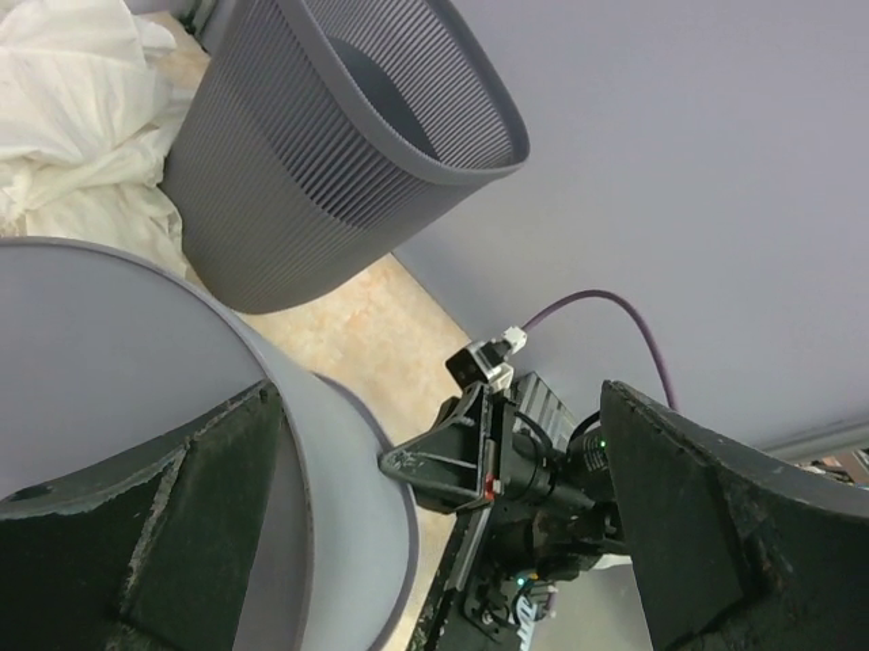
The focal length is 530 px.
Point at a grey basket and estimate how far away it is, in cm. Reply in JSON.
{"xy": [345, 121], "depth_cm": 35.9}
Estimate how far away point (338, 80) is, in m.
0.343
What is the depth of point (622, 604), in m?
0.789
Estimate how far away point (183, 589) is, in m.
0.091
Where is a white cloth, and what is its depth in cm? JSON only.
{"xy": [91, 118], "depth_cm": 47.2}
